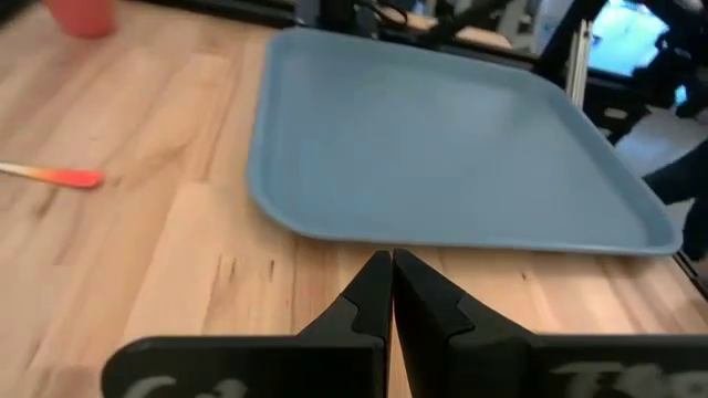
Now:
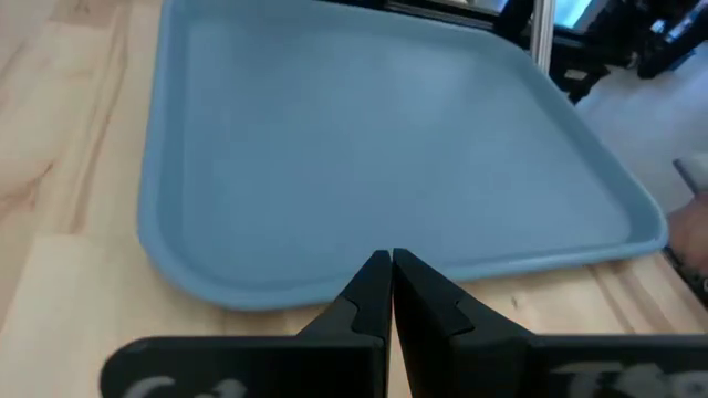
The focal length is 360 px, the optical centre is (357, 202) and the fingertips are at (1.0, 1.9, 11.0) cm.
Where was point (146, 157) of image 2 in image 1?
[252, 140]
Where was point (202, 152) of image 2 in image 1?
[290, 142]
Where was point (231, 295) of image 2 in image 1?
[304, 223]
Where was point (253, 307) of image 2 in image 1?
[317, 236]
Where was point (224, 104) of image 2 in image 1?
[307, 112]
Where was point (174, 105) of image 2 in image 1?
[272, 108]
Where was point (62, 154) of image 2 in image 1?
[197, 132]
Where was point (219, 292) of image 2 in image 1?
[297, 225]
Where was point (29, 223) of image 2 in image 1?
[176, 175]
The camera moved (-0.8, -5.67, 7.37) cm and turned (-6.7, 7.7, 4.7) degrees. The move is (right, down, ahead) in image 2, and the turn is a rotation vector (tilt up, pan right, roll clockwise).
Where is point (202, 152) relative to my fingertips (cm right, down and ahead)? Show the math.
In image 1: (290, 142)
Lens distortion: small
With the camera's turn undone = (290, 142) rotated by (6.7, -7.7, -4.7) degrees = (229, 103)
Parallax in y = 103 - 152 = -49 px
Pixels from centre = 103 - 202 = -99 px
Depth = (focal length * move down - pixels from centre * move ahead) / parallax = (360 * (-5.67) - (-99) * 7.37) / (-49) = (-2041.2 - (-729.63)) / (-49) = -1311.57 / (-49) = 26.8 cm
Right of the camera = (x - centre x) * depth / focal length = (202 - 357) * 26.8 / 360 = -11.5 cm
Down from the camera = (y - centre y) * depth / focal length = (152 - 202) * 26.8 / 360 = -3.7 cm
Offset = (right, down, depth) - fingertips = (-11.5, -3.7, 26.8) - (1.0, 1.9, 11.0) = (-12.5, -5.6, 15.8) cm
Would the fingertips close on that exact spot? no
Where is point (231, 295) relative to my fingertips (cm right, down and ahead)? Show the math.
In image 1: (304, 223)
Lens distortion: small
With the camera's turn undone = (304, 223) rotated by (6.7, -7.7, -4.7) degrees = (254, 187)
Parallax in y = 187 - 295 = -108 px
Pixels from centre = 187 - 202 = -15 px
Depth = (focal length * move down - pixels from centre * move ahead) / parallax = (360 * (-5.67) - (-15) * 7.37) / (-108) = (-2041.2 - (-110.55)) / (-108) = -1930.65 / (-108) = 17.9 cm
Right of the camera = (x - centre x) * depth / focal length = (231 - 357) * 17.9 / 360 = -6.3 cm
Down from the camera = (y - centre y) * depth / focal length = (295 - 202) * 17.9 / 360 = 4.6 cm
Offset = (right, down, depth) - fingertips = (-6.3, 4.6, 17.9) - (1.0, 1.9, 11.0) = (-7.3, 2.7, 6.9) cm
Would the fingertips close on that exact spot? no
